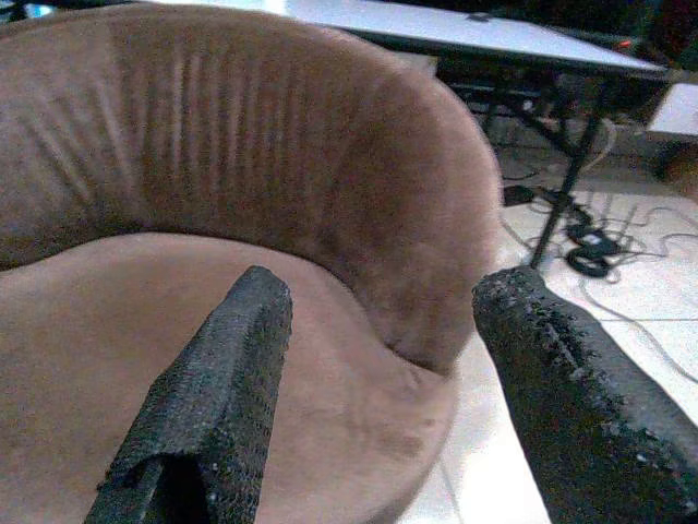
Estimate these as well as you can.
Which is farther out, the spot at pixel (529, 425) or the spot at pixel (39, 87)?
The spot at pixel (39, 87)
Need to know how much deeper the spot at pixel (562, 49) is than the spot at pixel (105, 216).
27.3 centimeters
Is the spot at pixel (271, 161) farther from the camera than the spot at pixel (86, 333)?
Yes
Distance of the spot at pixel (271, 161) relative to the spot at pixel (39, 87)?
35.0 centimeters
Is the spot at pixel (280, 152) out past 100 centimeters from the camera?
No
Estimate how far the spot at pixel (562, 49) lies from the spot at pixel (105, 216) in the physical scene.
104.2 centimeters
Between the spot at pixel (280, 152) and the spot at pixel (86, 333), what's the distance?
39.3 centimeters
